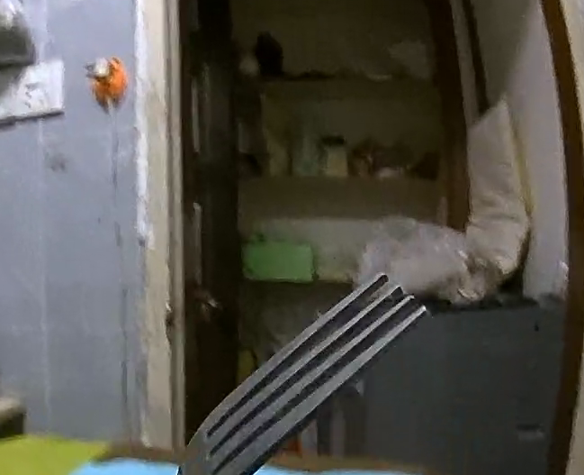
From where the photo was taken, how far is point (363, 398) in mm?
1161

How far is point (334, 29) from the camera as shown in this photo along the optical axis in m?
2.15

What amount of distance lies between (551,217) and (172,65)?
100.6cm

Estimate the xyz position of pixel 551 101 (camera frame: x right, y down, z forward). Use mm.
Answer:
(676, -379, 1298)

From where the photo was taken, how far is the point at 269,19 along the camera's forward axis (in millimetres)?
2163

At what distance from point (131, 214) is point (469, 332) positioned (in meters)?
0.74

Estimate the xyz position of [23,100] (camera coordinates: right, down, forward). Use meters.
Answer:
(-0.413, -0.241, 0.807)

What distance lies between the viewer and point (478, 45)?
1.89 metres

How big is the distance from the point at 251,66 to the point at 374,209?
28.32 inches

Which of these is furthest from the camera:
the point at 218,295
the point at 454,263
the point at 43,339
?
the point at 218,295

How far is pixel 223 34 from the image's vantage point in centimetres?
166.1

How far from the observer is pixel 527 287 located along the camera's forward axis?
1.51 meters

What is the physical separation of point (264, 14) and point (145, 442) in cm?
185.4

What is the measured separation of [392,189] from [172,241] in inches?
56.02

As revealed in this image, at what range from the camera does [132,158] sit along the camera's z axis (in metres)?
0.81

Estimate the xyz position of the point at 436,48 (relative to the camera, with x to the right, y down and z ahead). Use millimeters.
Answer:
(584, -751, 2034)

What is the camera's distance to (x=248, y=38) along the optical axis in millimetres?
2156

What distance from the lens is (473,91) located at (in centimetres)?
197.7

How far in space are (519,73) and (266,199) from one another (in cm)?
106.1

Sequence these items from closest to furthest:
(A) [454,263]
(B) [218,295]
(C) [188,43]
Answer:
1. (C) [188,43]
2. (A) [454,263]
3. (B) [218,295]

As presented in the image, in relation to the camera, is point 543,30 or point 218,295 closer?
point 543,30

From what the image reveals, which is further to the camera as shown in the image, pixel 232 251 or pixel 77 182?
pixel 232 251

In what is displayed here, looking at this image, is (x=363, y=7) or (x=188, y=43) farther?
(x=363, y=7)
